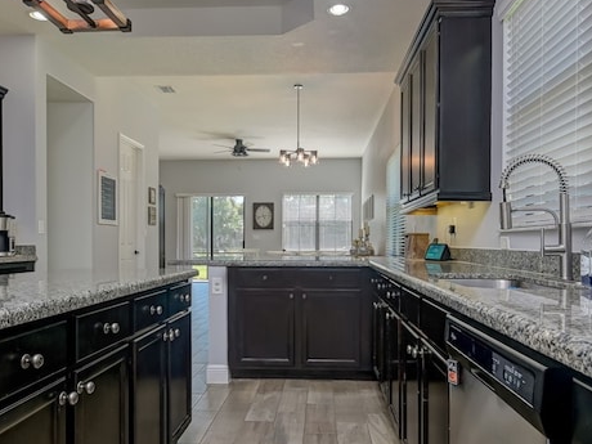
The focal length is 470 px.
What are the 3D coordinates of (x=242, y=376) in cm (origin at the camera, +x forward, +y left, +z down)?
(376, 43, 124)

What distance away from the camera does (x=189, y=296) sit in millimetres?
2488

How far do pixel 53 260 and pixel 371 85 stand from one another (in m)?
4.21

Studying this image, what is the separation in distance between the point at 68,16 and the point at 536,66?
11.6 ft

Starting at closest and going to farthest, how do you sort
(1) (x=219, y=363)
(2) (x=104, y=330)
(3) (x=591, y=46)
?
(2) (x=104, y=330), (3) (x=591, y=46), (1) (x=219, y=363)

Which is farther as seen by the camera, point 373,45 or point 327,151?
point 327,151

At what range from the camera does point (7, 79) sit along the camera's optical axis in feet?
13.8

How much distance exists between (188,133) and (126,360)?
7.36m

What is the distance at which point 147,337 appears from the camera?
1860mm

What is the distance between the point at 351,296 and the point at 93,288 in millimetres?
2456

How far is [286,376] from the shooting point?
12.3 ft

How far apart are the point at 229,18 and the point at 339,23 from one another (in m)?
0.98

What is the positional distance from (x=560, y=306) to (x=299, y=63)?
4.01 m

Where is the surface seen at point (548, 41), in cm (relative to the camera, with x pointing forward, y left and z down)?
(215, -114, -81)

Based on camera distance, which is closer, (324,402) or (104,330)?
(104,330)

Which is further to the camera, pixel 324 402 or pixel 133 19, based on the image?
pixel 133 19

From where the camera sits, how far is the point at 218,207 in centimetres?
1115

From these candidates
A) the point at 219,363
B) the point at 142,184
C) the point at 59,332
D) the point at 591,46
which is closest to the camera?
the point at 59,332

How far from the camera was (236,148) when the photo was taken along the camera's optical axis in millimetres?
8530

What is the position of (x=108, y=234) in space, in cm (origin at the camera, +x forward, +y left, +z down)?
(535, 212, 15)

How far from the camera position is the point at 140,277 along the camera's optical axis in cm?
192

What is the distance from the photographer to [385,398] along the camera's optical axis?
9.80ft

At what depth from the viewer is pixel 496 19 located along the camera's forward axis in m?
2.69
